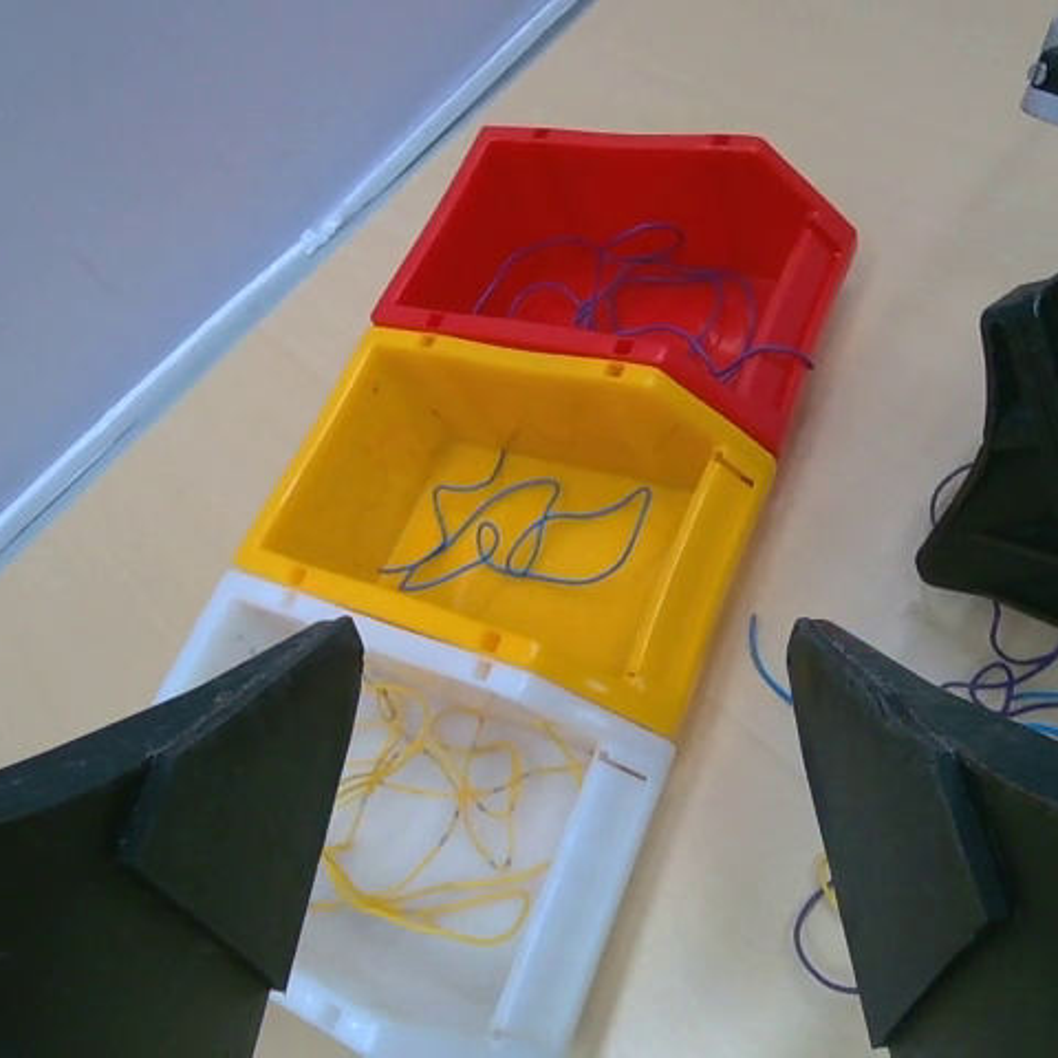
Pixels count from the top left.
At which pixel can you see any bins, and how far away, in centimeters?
(x=706, y=532), 32.7 centimeters
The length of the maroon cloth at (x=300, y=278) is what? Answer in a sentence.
I can't find the maroon cloth in this picture.
